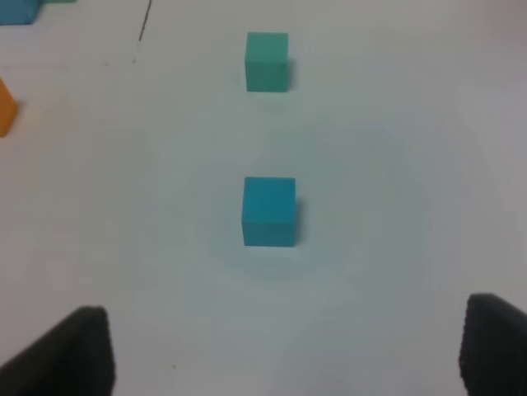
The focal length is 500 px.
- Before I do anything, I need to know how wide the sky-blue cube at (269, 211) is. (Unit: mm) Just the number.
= 40
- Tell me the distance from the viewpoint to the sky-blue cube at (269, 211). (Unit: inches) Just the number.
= 15
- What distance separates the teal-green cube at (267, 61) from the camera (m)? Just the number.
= 0.47
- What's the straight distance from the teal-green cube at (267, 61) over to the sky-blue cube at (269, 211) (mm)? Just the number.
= 171
